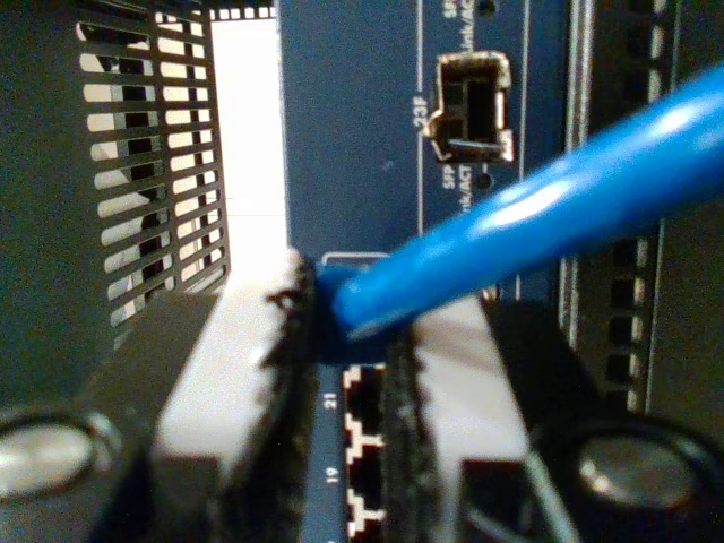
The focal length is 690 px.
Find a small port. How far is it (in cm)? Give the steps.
Pixel: (466, 129)
Edge pixels: (465, 54), (469, 162)
Size in pixels = sqrt((469 - 465)^2 + (162 - 54)^2) = 108 px
Physical size ≈ 1.6 cm
Depth = focal length * physical size / size in pixels = 690 * 1.6 / 108 = 10.2 cm
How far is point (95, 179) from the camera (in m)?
0.348
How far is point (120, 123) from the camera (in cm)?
37.6
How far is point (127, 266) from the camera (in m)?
0.377
